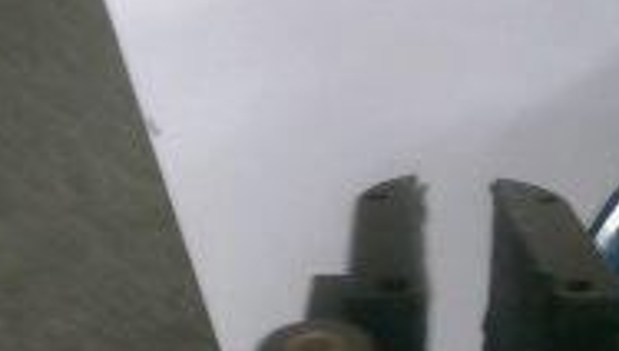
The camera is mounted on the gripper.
**Next: the spot at pixel <580, 4> or the spot at pixel <4, 177>, which is closer to the camera?**
The spot at pixel <580, 4> is closest.

**How far back from the lens is the spot at pixel <461, 230>? I need it in centimetres.**
Approximately 18.7 cm.

**dist the spot at pixel <28, 4> to the spot at pixel <233, 107>? I need it in centimetres.**
Approximately 100.2 cm.

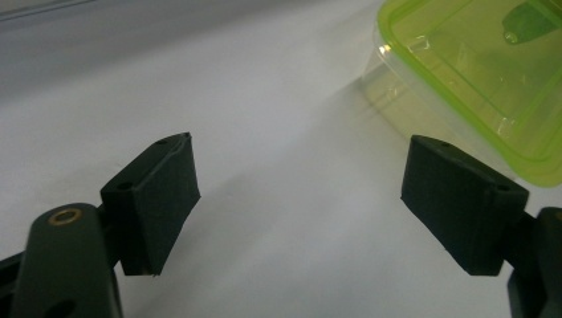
**Next: the spot at pixel <210, 199> or the spot at pixel <302, 51>, which is closer to the camera?**
The spot at pixel <210, 199> is closest.

**How far back from the lens is the spot at pixel <252, 88>? I need it in centimetres.**
Approximately 15.9 cm.

**dist the spot at pixel <224, 290> to the spot at pixel <404, 232>? I need it in centimetres.**
Approximately 9.3 cm.

